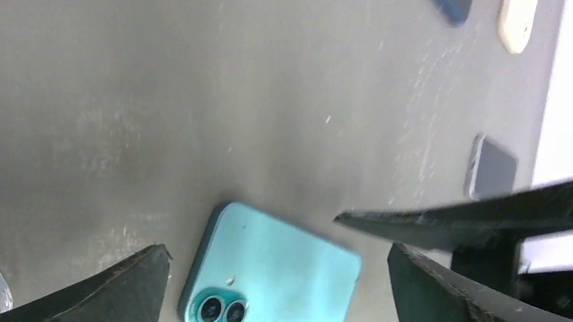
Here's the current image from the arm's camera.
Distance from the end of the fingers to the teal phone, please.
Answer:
90mm
